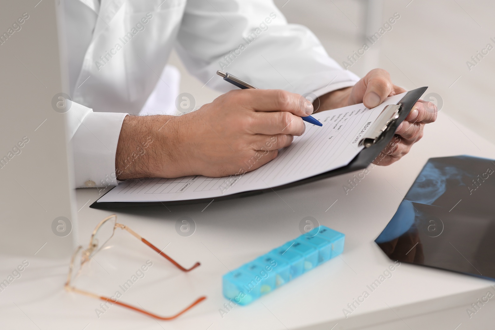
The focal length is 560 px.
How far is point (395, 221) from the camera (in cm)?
47.9
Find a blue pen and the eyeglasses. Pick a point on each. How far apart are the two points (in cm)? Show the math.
Blue pen: pixel (248, 85), depth: about 53.1 cm
Eyeglasses: pixel (97, 246), depth: about 42.3 cm
Offset across the image: about 17.8 cm
Depth offset = 53.1 - 42.3 = 10.8 cm
Distance = sqrt(offset across the image^2 + depth offset^2) = sqrt(17.8^2 + 10.8^2) = 20.8 cm
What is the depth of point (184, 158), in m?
0.52
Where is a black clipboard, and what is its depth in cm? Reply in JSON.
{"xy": [352, 165], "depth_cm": 41.3}
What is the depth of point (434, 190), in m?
0.53
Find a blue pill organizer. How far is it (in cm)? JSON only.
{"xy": [281, 265], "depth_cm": 40.2}
